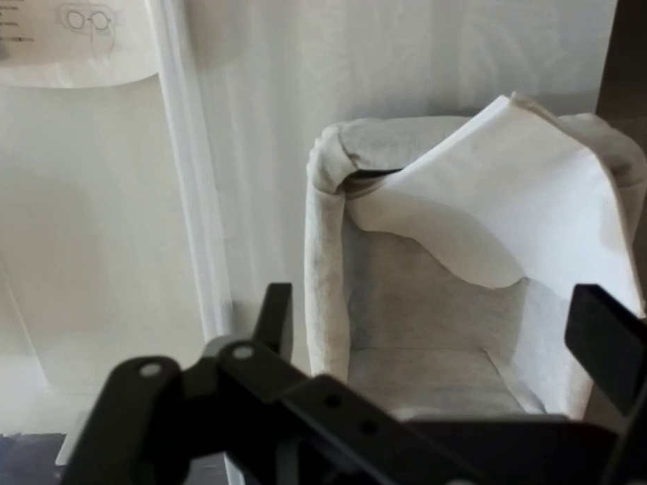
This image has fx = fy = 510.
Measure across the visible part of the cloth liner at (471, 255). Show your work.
True span ≈ 14.9 cm
Edges: (305, 255), (631, 256)
Span in the image = √((631 - 305)² + (256 - 255)²) = 326 px
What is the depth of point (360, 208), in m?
0.28
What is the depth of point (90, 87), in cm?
28.6
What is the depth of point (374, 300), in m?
0.34
